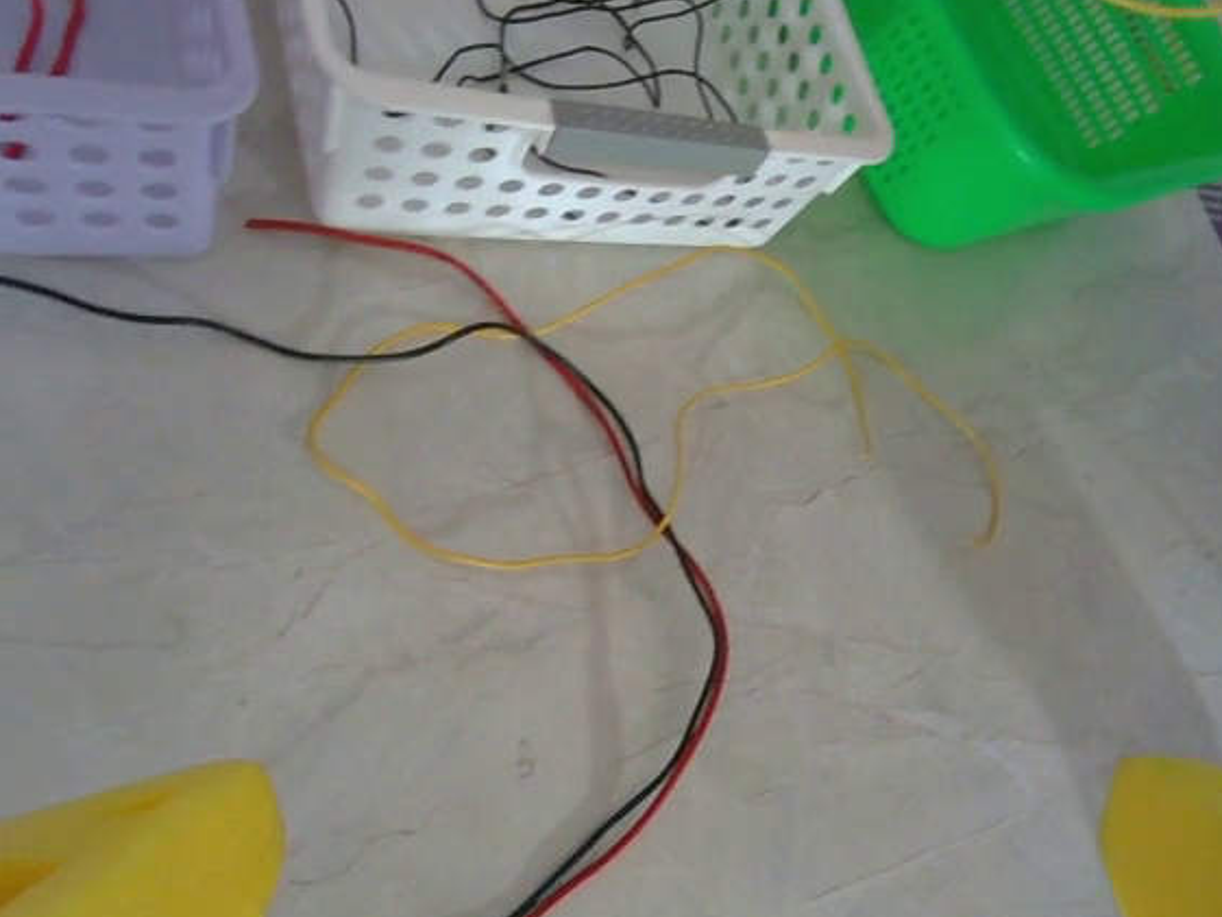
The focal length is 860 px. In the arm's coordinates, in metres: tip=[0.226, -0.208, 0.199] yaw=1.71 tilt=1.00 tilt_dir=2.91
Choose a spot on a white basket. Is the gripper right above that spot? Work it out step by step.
White basket: at (406, 153)
Spot straight below the gripper: (371, 858)
Error right in the image ≈ -0.029 m, ignoring height (the point only appears right of the landing spot because of the viewpoint)
Error up in the image ≈ 0.190 m
Image right, in the arm's axes = (cos(yaw), sin(yaw)) = (cos(1.71), sin(1.71)) = (-0.139, 0.990)
Image up, in the arm's axes = (-sin(yaw), cos(yaw)) = (-0.990, -0.139)
Move = error right × image right + error up × image up = -0.029 × (-0.139, 0.990) + 0.190 × (-0.990, -0.139) = (-0.184, -0.055) m
Goal = tip + move = (0.226, -0.208) + (-0.184, -0.055) = (0.042, -0.263) m
Length of the move = √((-0.184)² + (-0.055)²) = 0.192 m
Lined up (within 0.02 m)? 0.192 ≥ 0.02, so no
